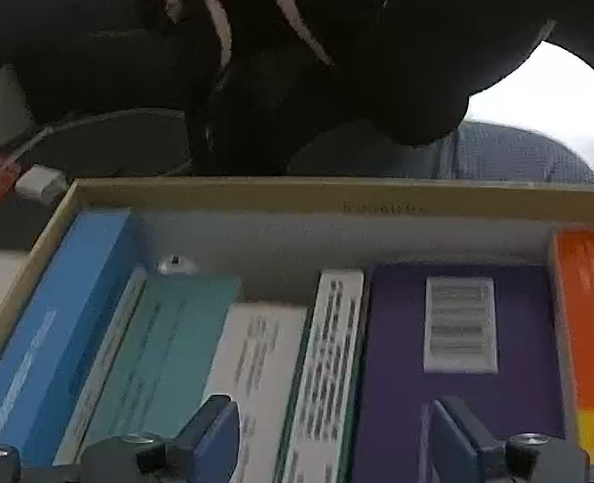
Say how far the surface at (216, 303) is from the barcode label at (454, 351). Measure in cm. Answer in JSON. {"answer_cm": 8.7}
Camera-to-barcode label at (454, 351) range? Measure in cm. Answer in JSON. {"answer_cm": 20.8}
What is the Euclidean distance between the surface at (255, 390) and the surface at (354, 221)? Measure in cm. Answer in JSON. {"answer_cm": 6.8}
